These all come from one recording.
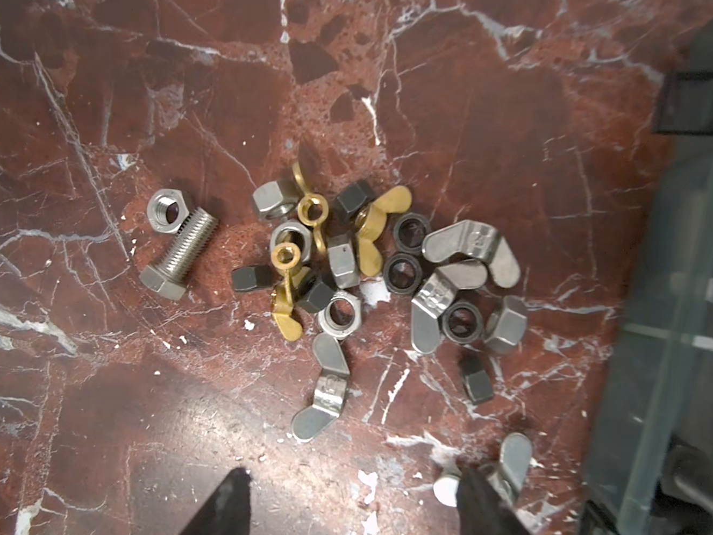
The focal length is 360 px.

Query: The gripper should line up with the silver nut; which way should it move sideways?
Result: right
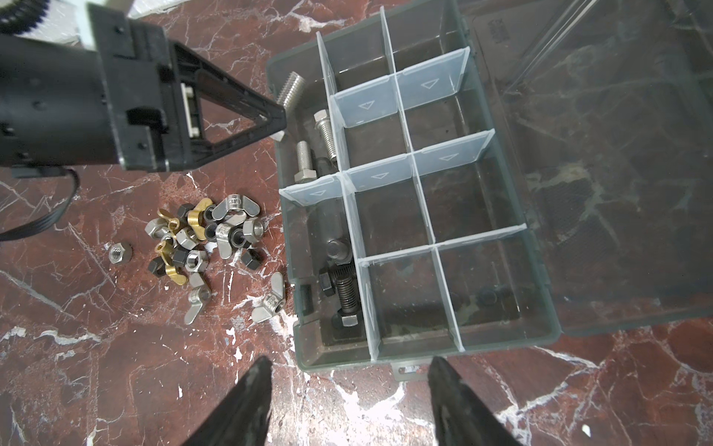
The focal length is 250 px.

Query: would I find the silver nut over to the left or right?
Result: left
